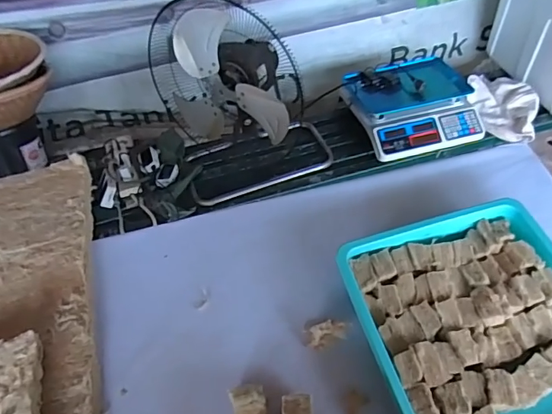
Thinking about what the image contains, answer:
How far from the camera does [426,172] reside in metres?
0.754

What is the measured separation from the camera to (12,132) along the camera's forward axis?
4.099 ft

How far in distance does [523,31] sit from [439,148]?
460mm

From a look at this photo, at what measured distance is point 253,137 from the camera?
57.22 inches

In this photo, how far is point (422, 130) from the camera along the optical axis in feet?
4.239

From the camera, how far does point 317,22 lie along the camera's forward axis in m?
1.557

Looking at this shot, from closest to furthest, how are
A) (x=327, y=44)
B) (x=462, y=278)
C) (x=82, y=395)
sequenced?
(x=82, y=395), (x=462, y=278), (x=327, y=44)

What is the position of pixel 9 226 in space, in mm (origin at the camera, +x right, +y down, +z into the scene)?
(-396, 31, 681)

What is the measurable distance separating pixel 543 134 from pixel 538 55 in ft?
1.363

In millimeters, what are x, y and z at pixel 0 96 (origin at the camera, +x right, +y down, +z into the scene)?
(-670, -264, 1137)

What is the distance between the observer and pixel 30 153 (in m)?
1.303

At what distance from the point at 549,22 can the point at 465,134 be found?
373 mm

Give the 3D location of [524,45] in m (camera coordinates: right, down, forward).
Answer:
(0.746, -0.478, 1.410)

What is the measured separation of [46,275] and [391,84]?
1.118 m

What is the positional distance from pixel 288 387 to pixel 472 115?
1.050m

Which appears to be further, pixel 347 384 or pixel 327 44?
pixel 327 44

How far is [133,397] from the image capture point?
0.547 metres

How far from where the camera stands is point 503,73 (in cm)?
156.9

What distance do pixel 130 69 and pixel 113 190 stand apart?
1.445ft

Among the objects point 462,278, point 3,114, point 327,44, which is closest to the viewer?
point 462,278

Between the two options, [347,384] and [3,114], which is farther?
[3,114]

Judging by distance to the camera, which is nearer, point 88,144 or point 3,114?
point 3,114

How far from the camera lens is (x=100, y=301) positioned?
2.023 feet
